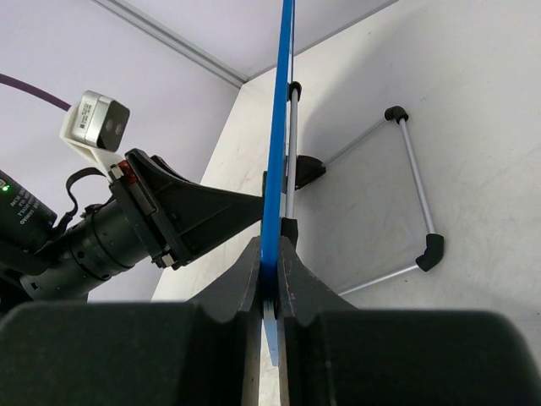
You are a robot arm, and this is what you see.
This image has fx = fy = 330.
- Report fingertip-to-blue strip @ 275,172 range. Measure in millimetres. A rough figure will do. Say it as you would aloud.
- thirty-eight millimetres
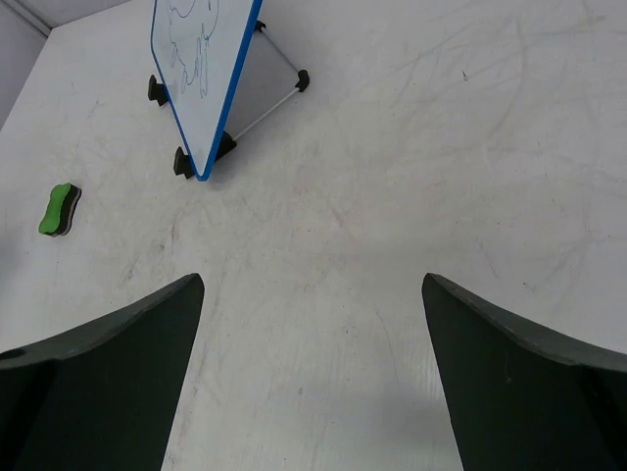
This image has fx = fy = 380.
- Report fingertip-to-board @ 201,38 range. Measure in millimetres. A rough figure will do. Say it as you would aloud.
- three hundred twenty-seven millimetres
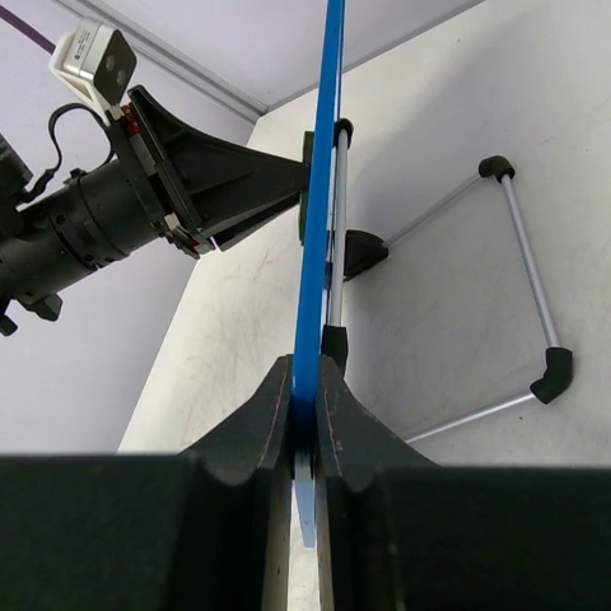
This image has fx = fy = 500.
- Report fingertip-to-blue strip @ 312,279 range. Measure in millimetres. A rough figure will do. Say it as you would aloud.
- thirty-nine millimetres
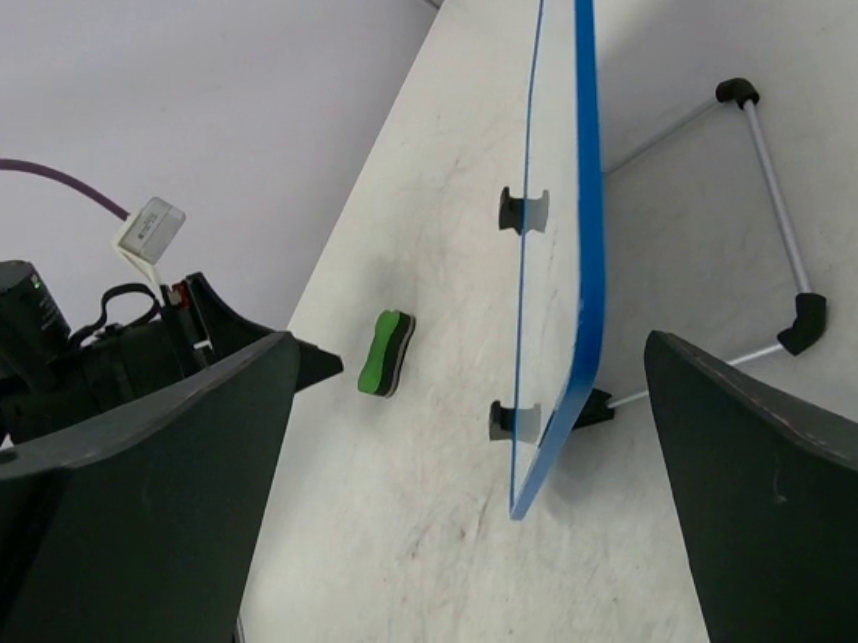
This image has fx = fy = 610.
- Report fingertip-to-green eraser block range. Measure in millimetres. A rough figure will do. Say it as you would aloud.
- three hundred fifty-six millimetres
